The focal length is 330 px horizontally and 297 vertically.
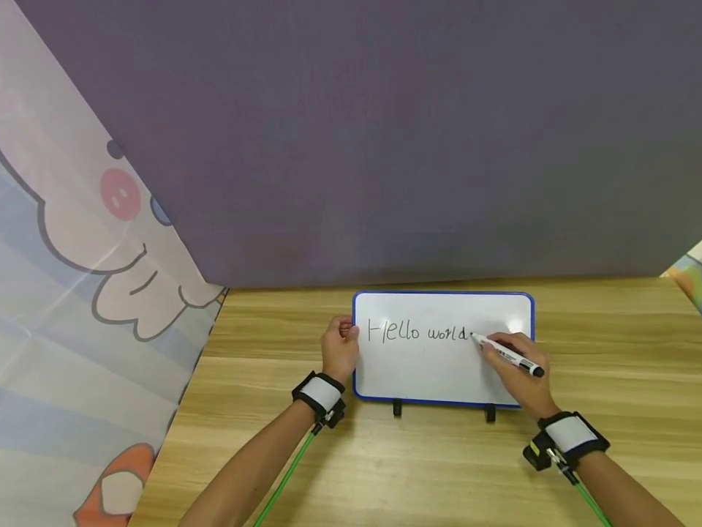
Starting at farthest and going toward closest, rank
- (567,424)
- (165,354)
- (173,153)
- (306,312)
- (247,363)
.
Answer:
(306,312) > (247,363) > (165,354) > (173,153) > (567,424)

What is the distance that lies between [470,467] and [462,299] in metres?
0.286

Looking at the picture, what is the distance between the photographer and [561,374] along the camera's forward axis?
1.932 feet

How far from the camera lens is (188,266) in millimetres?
655

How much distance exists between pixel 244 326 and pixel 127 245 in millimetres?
311

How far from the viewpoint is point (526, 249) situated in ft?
2.126

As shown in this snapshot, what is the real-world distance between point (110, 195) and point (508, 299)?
2.105ft

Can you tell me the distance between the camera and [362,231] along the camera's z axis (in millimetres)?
609

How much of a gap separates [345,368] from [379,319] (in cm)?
12.1

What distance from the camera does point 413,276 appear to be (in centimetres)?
71.9

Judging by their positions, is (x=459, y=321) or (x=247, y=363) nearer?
(x=459, y=321)

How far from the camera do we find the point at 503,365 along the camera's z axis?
472mm

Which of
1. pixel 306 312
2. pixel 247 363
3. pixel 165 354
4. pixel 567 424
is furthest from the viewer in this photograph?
pixel 306 312

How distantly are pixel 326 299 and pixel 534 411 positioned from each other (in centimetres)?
46.6

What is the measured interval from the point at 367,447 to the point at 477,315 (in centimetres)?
30.6

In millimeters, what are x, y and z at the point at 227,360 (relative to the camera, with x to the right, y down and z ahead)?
(-253, 218, 670)

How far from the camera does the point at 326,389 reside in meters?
0.458

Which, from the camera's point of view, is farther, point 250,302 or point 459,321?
point 250,302

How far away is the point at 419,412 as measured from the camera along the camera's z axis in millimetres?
569

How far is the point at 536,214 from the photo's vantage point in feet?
1.975

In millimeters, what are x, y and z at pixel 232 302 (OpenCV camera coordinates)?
(-282, 101, 780)

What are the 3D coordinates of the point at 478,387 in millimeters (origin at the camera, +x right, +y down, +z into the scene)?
(213, 229, 552)

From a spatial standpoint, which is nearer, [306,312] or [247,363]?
[247,363]
